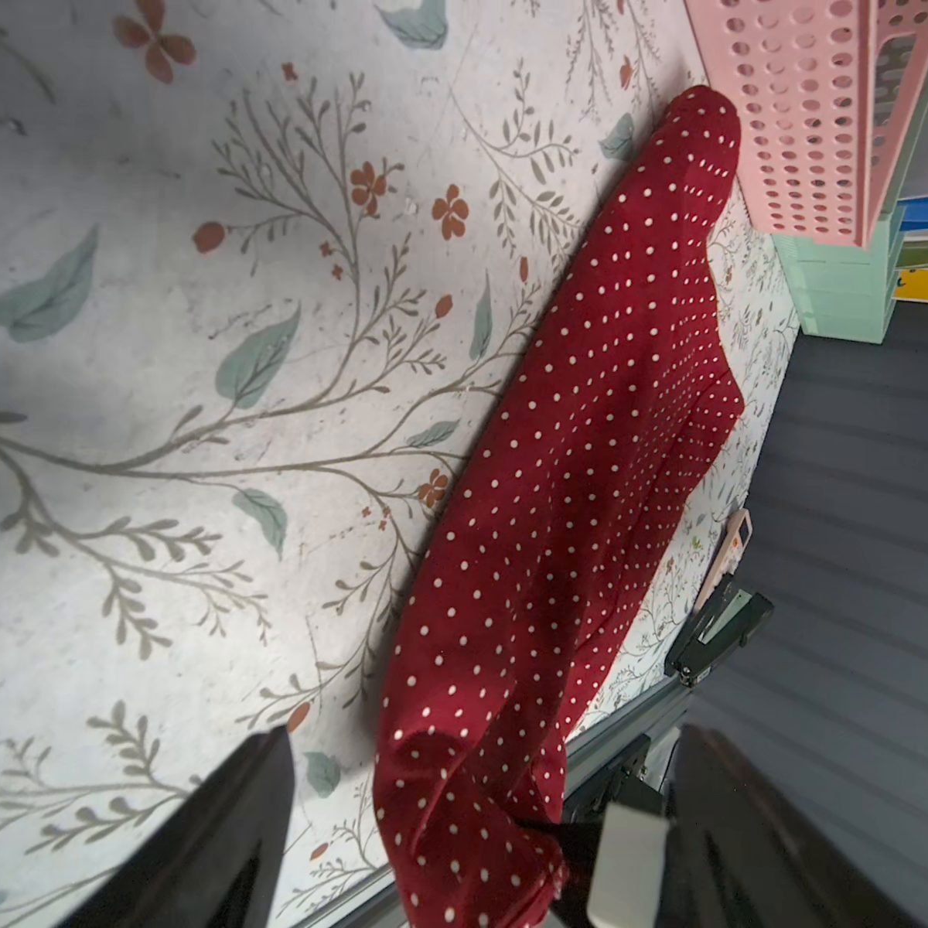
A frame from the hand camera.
fingertips to the skirt at column 580, row 482, forward component along the approach axis only? Reply in plain English.
=> For the fingertips to be even with the skirt at column 580, row 482, the arm must advance 0.18m.
How far does the skirt at column 580, row 482 sit to either side of the jaws? Reply in plain English.
=> To be in line with the skirt at column 580, row 482, the fingertips should slide 0.05m right.
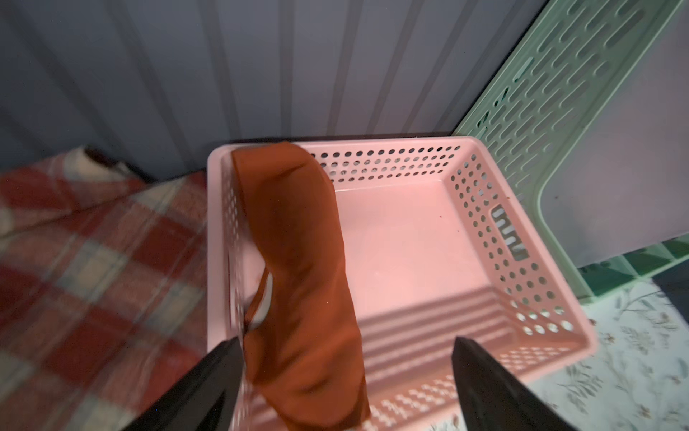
fingertips to the pink basket at column 522, row 284, forward component along the approach axis only? Reply in plain English.
=> For the fingertips to be even with the pink basket at column 522, row 284, the arm must advance 0.15m.
How far does the rust-orange skirt at column 298, row 261 sit to either side of the jaws? Reply in plain English.
=> To be in line with the rust-orange skirt at column 298, row 261, the fingertips should slide 0.04m left.
